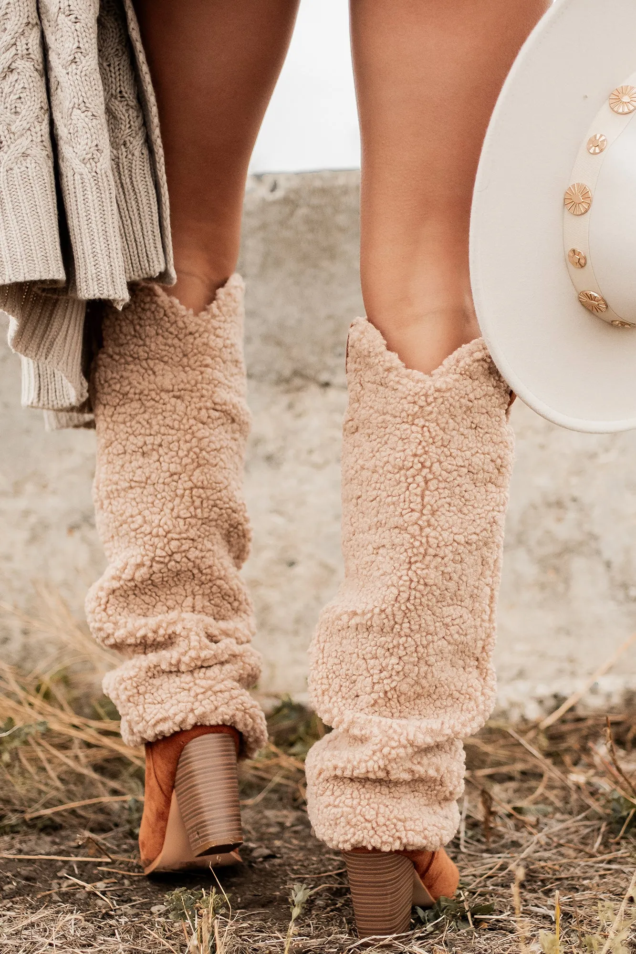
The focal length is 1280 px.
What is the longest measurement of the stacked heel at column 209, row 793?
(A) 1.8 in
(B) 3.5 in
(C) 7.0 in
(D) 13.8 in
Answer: B
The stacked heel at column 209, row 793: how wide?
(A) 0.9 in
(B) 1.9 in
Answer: B
